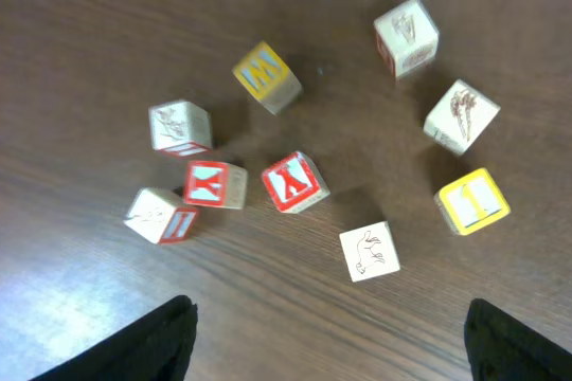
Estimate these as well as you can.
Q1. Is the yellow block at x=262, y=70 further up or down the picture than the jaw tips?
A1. Up.

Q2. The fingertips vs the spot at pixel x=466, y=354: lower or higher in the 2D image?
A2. Higher.

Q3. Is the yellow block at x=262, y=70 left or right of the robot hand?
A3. Left.

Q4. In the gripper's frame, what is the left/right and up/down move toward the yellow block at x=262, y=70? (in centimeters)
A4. Left: 4.6cm and up: 4.8cm.

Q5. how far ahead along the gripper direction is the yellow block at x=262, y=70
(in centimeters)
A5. 17.5cm.

